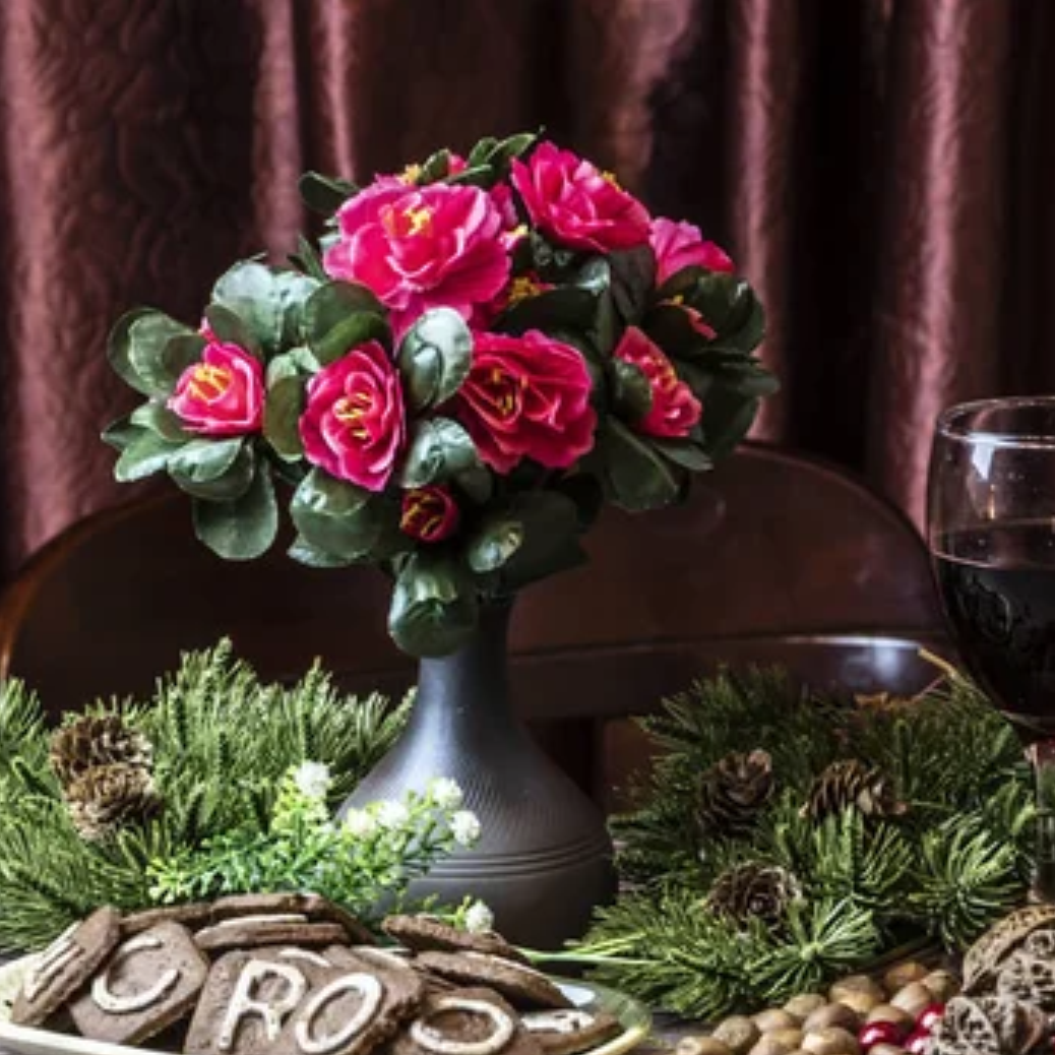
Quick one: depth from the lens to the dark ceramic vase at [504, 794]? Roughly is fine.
approximately 1.45 m
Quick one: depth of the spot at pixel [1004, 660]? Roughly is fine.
approximately 1.42 m
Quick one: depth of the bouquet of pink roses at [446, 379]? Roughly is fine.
approximately 1.38 m
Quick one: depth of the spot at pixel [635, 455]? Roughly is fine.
approximately 1.42 m
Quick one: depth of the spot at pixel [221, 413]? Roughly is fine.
approximately 1.40 m
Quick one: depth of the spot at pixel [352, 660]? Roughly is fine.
approximately 1.88 m
